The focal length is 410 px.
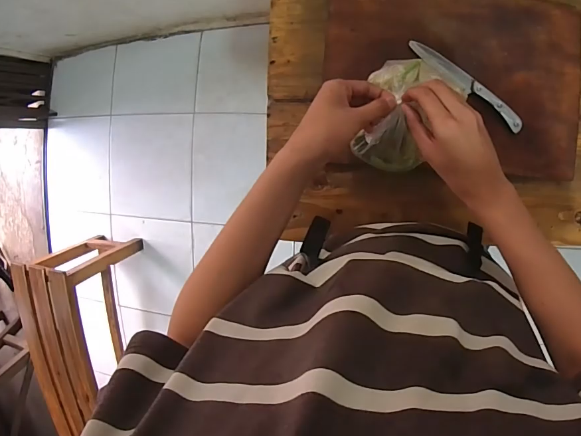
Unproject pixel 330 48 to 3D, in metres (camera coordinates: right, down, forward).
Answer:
(0.052, -0.254, 0.578)

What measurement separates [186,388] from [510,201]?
0.35 meters

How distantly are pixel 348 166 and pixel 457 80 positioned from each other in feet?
0.69

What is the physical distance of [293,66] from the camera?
0.61 meters

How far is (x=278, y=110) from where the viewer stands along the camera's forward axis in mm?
622

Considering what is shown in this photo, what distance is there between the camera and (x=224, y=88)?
57.17 inches

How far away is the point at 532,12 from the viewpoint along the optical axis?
0.49m

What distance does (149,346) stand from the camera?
1.068ft

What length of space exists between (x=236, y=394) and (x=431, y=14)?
1.813 feet

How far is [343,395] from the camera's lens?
0.24 meters

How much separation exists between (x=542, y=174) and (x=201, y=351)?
543 mm

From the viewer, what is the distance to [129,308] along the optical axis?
1733 millimetres

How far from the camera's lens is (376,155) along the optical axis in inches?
20.80

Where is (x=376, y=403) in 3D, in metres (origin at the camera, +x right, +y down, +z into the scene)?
(0.049, 0.116, 0.234)

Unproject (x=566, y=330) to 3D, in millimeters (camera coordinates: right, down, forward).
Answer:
(261, 113, 318)

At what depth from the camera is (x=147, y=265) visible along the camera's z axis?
1.68m
